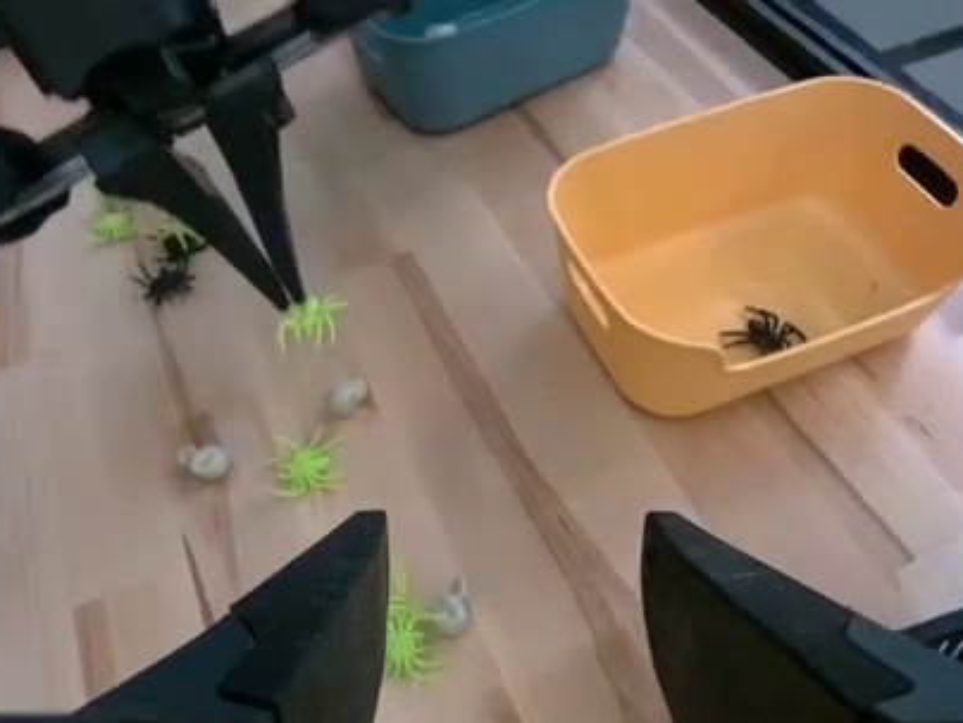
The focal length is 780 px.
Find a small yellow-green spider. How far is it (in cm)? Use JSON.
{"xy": [306, 461], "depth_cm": 30.1}
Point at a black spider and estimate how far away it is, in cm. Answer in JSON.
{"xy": [756, 335], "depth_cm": 31.1}
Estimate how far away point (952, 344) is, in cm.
30.7
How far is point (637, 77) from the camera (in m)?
0.420
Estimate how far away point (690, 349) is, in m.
0.248
